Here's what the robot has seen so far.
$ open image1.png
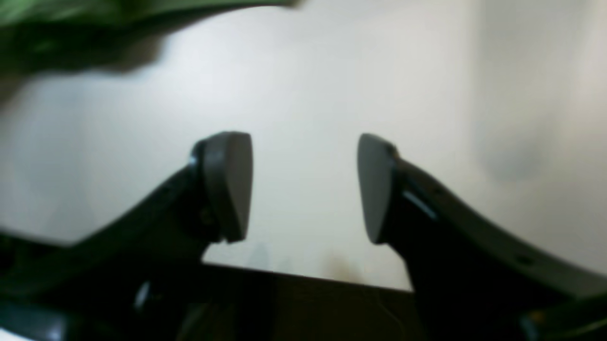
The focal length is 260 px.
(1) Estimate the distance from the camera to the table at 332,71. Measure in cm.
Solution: ~22.8 cm
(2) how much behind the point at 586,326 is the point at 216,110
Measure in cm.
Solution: ~19.0 cm
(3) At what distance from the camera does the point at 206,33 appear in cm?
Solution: ~23.4 cm
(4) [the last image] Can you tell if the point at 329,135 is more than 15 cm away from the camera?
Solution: yep
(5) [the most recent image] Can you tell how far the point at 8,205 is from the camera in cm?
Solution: ~23.3 cm
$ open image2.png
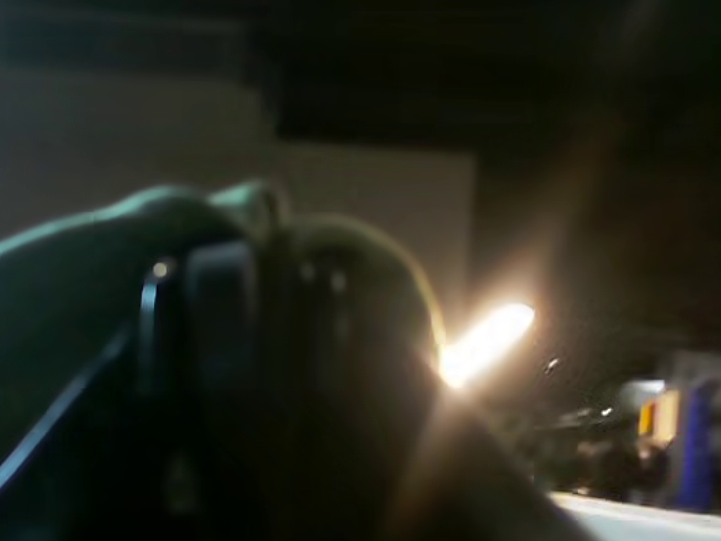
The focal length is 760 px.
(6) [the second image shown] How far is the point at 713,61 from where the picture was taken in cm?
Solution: ~328.2 cm
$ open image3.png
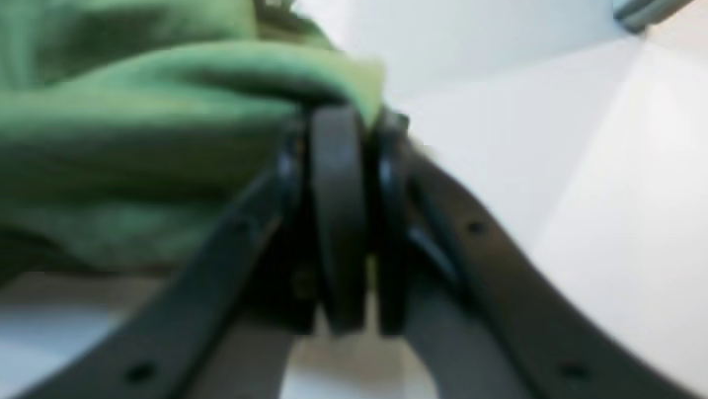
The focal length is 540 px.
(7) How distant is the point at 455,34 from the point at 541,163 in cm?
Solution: ~8.3 cm
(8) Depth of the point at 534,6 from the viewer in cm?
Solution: ~30.4 cm
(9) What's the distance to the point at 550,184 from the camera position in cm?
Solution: ~28.5 cm
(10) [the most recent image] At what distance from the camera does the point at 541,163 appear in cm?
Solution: ~28.6 cm
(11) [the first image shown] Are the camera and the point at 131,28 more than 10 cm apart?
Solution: yep
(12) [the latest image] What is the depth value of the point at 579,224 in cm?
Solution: ~28.4 cm
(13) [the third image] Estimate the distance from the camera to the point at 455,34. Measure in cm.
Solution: ~29.0 cm
